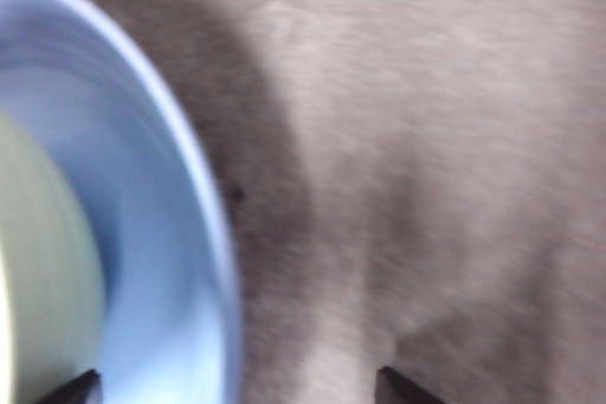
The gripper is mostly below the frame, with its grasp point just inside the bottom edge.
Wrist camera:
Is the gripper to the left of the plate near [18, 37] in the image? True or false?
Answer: False.
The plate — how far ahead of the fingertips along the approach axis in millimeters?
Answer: 78
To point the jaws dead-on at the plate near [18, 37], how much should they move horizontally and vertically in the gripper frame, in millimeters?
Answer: 69 left, 76 up
